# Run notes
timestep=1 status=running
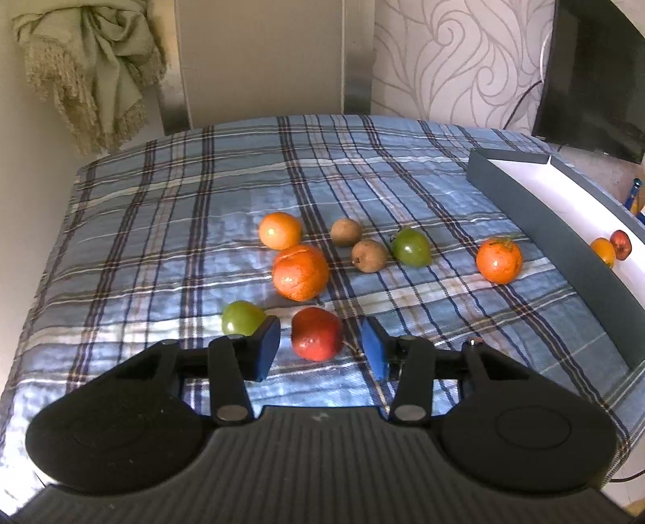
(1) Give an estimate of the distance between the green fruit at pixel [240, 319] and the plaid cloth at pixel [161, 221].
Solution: 17.2cm
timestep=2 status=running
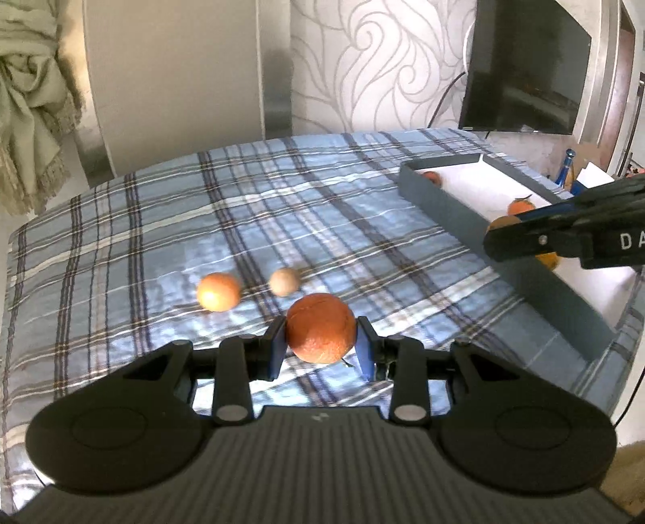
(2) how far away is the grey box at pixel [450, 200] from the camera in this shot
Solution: 29.2cm
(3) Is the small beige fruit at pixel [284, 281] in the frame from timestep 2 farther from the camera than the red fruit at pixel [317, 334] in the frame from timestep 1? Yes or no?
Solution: yes
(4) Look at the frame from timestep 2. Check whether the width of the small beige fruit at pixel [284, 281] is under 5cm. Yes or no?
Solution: yes
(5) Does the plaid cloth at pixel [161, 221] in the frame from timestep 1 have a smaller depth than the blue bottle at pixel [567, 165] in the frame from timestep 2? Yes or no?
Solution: yes
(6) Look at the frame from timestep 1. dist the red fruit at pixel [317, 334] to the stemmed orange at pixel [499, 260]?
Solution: 15.5cm
